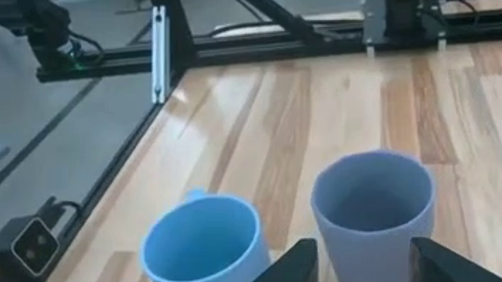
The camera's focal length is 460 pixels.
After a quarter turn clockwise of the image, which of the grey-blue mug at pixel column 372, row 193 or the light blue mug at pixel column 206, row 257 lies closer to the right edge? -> the grey-blue mug
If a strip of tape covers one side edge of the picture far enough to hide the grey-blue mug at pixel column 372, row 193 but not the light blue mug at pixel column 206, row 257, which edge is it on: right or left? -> right
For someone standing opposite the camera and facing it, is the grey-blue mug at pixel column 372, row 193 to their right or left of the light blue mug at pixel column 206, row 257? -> left
